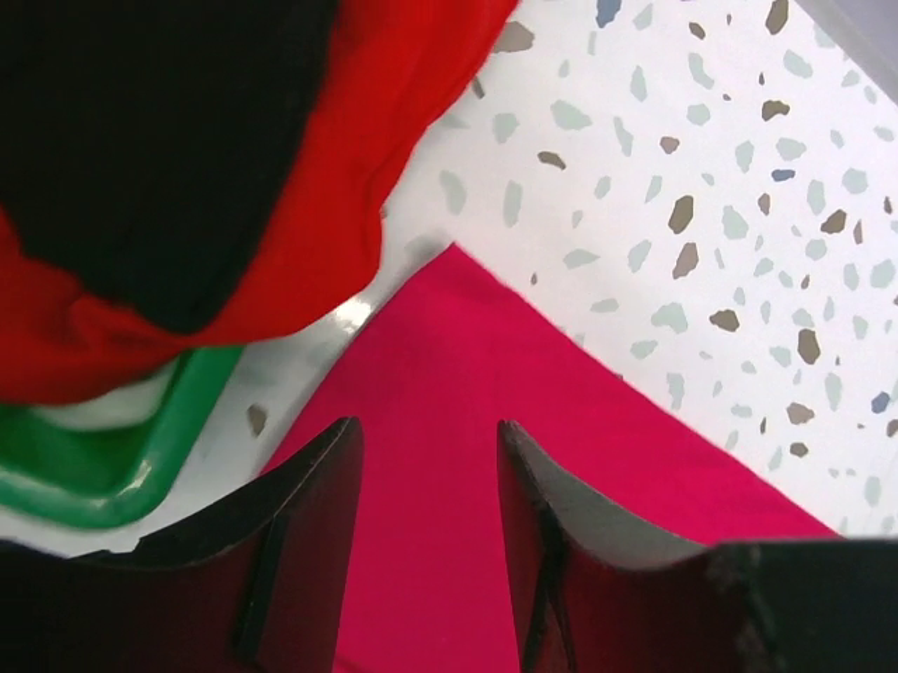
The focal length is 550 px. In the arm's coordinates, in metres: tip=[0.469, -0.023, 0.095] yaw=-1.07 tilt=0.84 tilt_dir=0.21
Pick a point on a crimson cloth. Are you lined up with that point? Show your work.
Crimson cloth: at (403, 56)
Spot straight below the gripper: (376, 392)
Gap right in the image ≈ -0.003 m
Gap up in the image ≈ 0.107 m
Image right, in the arm's axes = (cos(yaw), sin(yaw)) = (cos(-1.07), sin(-1.07)) = (0.480, -0.877)
Image up, in the arm's axes = (-sin(yaw), cos(yaw)) = (0.877, 0.480)
Move = gap right × image right + gap up × image up = -0.003 × (0.480, -0.877) + 0.107 × (0.877, 0.480) = (0.092, 0.054) m
Target = tip + move = (0.469, -0.023) + (0.092, 0.054) = (0.561, 0.031) m
Length of the move = √(0.092² + 0.054²) = 0.107 m
Lined up (within 0.02 m)? 0.107 ≥ 0.02, so no
